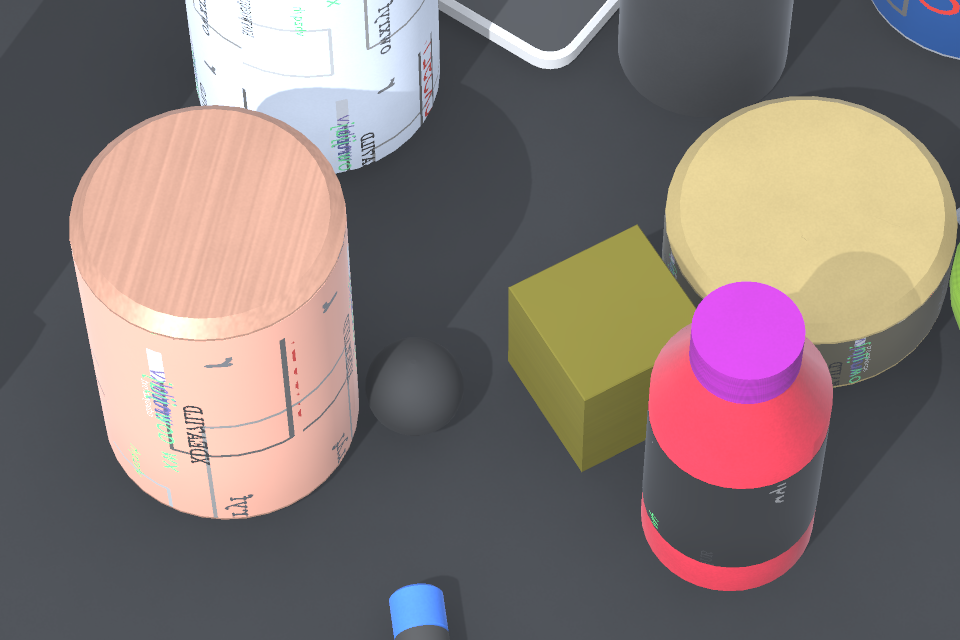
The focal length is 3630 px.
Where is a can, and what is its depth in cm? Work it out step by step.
Pixel: (218, 309)
Endpoints: (85, 321), (351, 303)
Apparent size = sqrt((351 - 85)^2 + (321 - 303)^2) = 267 px
Actual size ≈ 7.2 cm
Depth = focal length * actual size / apparent size = 3630 * 7.2 / 267 = 97.9 cm
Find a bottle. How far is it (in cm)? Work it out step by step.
Pixel: (735, 440)
Endpoints: (646, 427), (825, 444)
Apparent size = sqrt((825 - 646)^2 + (444 - 427)^2) = 180 px
Actual size ≈ 4.9 cm
Depth = focal length * actual size / apparent size = 3630 * 4.9 / 180 = 98.8 cm
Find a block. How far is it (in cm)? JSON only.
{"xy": [596, 341], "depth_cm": 102.2}
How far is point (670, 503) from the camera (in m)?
1.001
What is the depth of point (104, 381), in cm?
100.5
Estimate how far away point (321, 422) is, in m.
1.015
